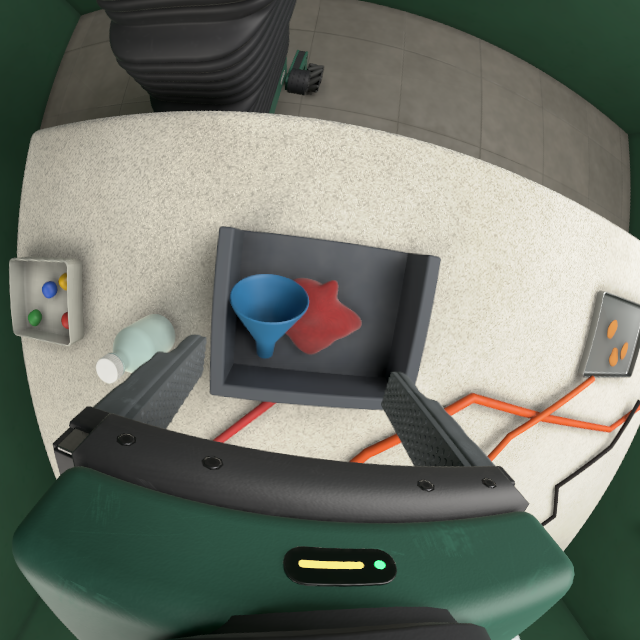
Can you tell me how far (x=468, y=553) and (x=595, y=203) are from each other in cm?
208.1

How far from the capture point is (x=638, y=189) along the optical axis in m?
1.16

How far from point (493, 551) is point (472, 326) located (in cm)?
50.8

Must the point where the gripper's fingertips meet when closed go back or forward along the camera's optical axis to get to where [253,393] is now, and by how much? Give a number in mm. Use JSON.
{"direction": "forward", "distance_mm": 218}

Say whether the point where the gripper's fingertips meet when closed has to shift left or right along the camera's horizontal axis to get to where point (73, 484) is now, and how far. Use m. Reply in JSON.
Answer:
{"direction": "left", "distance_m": 0.031}

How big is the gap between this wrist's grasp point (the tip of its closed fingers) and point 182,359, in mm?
70

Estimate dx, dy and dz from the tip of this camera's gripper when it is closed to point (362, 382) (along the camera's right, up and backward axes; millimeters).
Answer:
(77, -62, -283)

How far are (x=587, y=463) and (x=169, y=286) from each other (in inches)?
45.07

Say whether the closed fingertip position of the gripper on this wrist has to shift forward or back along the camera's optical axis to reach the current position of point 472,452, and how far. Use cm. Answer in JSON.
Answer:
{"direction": "back", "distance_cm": 7.8}

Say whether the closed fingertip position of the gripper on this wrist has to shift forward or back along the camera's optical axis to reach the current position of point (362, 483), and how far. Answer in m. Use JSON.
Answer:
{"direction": "back", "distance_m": 0.118}

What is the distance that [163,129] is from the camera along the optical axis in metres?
0.38

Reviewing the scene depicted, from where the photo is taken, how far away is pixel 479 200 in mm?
448

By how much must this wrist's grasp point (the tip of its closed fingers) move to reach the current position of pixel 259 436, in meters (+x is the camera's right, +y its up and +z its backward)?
(-0.091, -0.169, -0.329)

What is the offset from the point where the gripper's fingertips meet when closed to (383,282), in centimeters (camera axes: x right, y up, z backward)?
(10.7, 8.7, -27.6)

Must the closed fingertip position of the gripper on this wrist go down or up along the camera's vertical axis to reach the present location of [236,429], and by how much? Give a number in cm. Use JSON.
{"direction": "down", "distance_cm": 14.9}

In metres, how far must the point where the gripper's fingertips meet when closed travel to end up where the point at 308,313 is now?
0.25

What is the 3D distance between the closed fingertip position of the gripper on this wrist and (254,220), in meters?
0.31

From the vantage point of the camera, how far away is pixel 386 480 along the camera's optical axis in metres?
0.07

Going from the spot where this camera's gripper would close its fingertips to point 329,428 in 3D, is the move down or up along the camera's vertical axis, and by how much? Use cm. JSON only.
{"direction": "down", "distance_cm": 15.4}

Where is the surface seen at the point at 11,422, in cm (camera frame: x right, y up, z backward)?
(-155.7, -51.7, -98.4)
